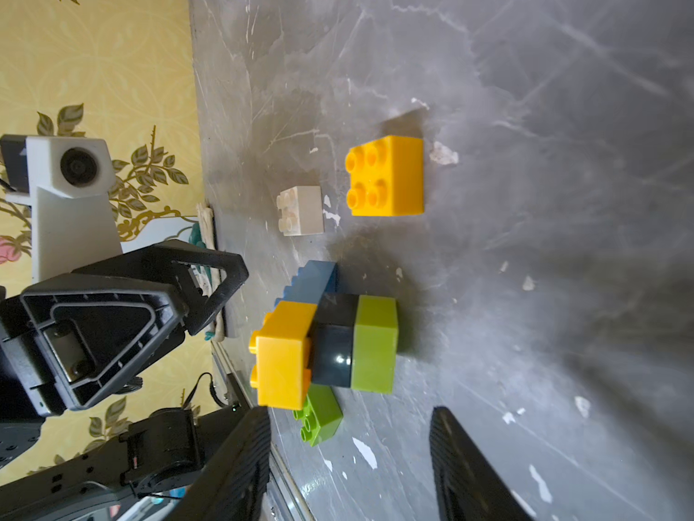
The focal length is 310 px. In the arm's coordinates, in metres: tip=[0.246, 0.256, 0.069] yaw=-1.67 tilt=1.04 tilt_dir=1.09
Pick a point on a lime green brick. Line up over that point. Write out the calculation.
Lime green brick: pixel (374, 349)
Going straight down, the gripper lands at: (475, 367)
Offset right in the image ≈ -0.031 m
Offset up in the image ≈ 0.002 m
Image right, in the arm's axes = (cos(yaw), sin(yaw)) = (cos(-1.67), sin(-1.67)) = (-0.099, -0.995)
Image up, in the arm's axes = (-sin(yaw), cos(yaw)) = (0.995, -0.099)
Move = offset right * image right + offset up * image up = -0.031 * (-0.099, -0.995) + 0.002 * (0.995, -0.099) = (0.005, 0.031) m
Target = tip + move = (0.246, 0.256) + (0.005, 0.031) = (0.251, 0.287) m
Length of the move = sqrt(0.005^2 + 0.031^2) = 0.031 m
Lined up already (within 0.02 m)? 0.031 >= 0.02, so no
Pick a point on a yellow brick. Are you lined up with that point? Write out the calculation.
Yellow brick: pixel (384, 165)
Going straight down, the gripper lands at: (475, 367)
Offset right in the image ≈ -0.034 m
Offset up in the image ≈ 0.077 m
Image right, in the arm's axes = (cos(yaw), sin(yaw)) = (cos(-1.67), sin(-1.67)) = (-0.099, -0.995)
Image up, in the arm's axes = (-sin(yaw), cos(yaw)) = (0.995, -0.099)
Move = offset right * image right + offset up * image up = -0.034 * (-0.099, -0.995) + 0.077 * (0.995, -0.099) = (0.080, 0.026) m
Target = tip + move = (0.246, 0.256) + (0.080, 0.026) = (0.326, 0.282) m
Length of the move = sqrt(0.080^2 + 0.026^2) = 0.084 m
Lined up (within 0.02 m)? 0.084 >= 0.02, so no
